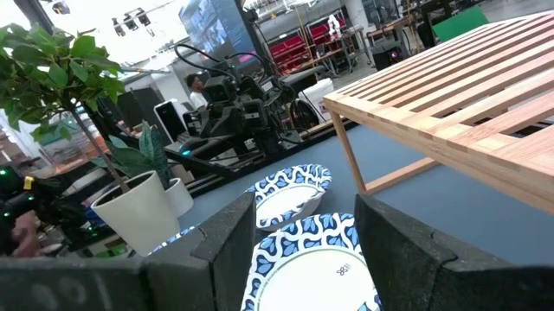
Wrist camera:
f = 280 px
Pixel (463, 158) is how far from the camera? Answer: 0.130 metres.
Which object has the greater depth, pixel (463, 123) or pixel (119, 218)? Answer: Pixel (119, 218).
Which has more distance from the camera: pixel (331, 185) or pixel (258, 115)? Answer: Pixel (258, 115).
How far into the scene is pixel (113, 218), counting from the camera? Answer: 0.531 metres.
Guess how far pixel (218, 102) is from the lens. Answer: 0.601 metres.
